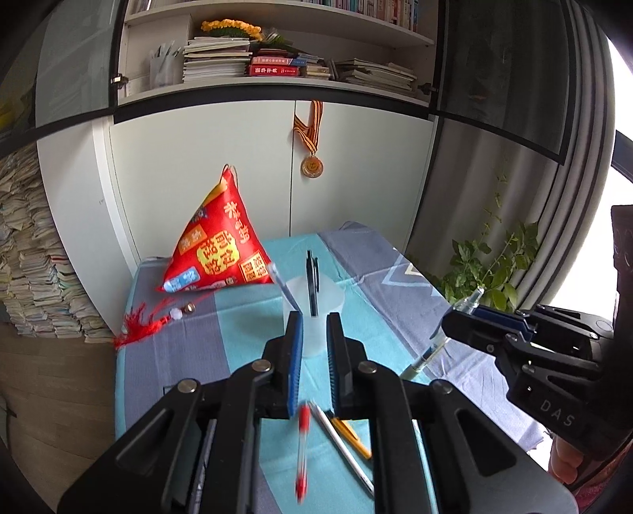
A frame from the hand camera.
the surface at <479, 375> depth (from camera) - 29 centimeters
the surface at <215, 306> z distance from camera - 37 centimeters
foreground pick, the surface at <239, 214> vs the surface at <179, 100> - the surface at <239, 214>
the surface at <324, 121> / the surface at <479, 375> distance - 70 centimeters
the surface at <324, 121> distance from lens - 61 centimeters
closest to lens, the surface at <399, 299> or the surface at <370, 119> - the surface at <399, 299>
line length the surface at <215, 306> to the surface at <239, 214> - 15 centimeters
